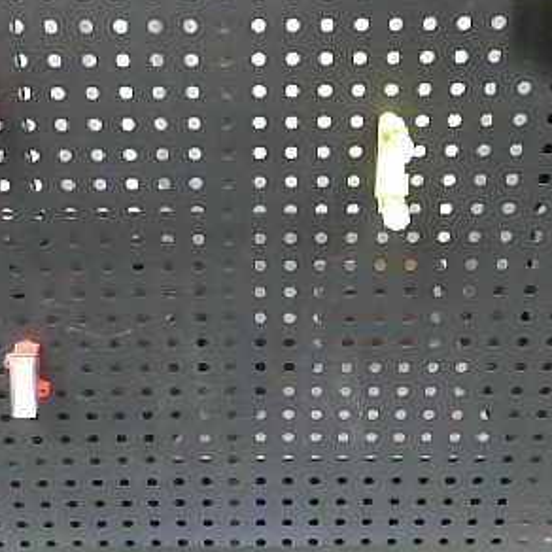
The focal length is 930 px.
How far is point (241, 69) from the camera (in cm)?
43.8
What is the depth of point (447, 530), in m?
0.565
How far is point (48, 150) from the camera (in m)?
0.451
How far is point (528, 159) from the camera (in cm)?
46.0
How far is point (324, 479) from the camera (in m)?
0.545
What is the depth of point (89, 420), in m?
0.525
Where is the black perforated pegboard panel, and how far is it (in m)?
(93, 199), 0.464 m
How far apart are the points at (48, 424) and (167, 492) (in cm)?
8.1
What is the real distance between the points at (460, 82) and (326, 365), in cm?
16.9
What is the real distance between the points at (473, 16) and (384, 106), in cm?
5.8
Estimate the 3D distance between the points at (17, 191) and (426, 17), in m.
0.213
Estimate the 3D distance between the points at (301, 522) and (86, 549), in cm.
13.3
